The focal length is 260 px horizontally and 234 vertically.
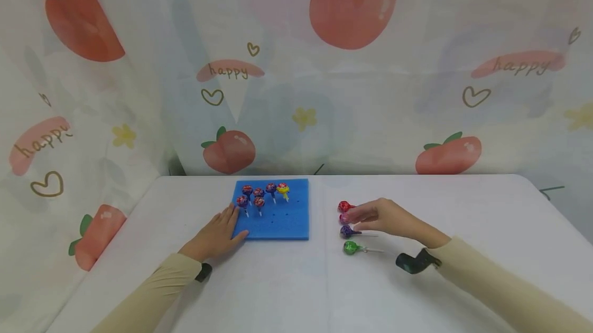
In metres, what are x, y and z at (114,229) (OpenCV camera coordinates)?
(-0.427, 0.165, 0.585)

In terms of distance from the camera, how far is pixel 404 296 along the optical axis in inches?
17.43

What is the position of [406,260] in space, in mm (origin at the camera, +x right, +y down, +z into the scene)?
(178, 170, 417)

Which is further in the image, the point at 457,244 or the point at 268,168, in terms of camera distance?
the point at 268,168

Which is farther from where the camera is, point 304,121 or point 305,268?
point 304,121

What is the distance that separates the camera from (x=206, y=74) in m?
0.60

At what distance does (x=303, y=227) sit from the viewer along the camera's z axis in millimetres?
563

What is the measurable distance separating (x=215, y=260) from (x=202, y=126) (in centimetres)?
38.0

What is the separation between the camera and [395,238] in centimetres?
52.7

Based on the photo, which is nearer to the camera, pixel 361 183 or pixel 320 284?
pixel 320 284

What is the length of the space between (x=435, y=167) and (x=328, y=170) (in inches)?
11.39

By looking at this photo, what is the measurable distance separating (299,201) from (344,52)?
1.234 ft

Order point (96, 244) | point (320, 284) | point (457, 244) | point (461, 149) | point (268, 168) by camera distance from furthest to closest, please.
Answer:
1. point (268, 168)
2. point (461, 149)
3. point (96, 244)
4. point (320, 284)
5. point (457, 244)

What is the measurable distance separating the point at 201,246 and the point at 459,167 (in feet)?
2.24

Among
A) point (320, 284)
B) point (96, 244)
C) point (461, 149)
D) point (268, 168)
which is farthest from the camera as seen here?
point (268, 168)

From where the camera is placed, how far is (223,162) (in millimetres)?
751

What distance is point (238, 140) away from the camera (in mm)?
736

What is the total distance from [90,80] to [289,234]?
572 millimetres

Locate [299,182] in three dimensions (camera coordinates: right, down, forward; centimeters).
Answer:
(0.7, 4.8, 66.9)

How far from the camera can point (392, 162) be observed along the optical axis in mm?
688

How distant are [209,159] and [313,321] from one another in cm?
51.7

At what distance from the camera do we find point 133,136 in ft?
2.16

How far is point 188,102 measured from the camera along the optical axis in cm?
63.7
